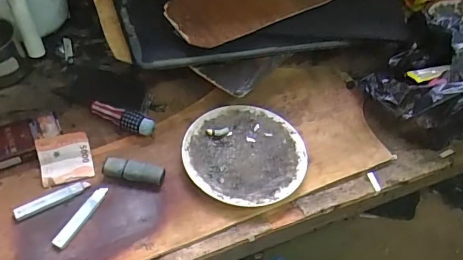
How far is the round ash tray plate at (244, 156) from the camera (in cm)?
59.7
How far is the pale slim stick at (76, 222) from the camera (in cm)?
49.5
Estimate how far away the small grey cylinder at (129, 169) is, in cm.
55.8
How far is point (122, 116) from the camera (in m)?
0.595
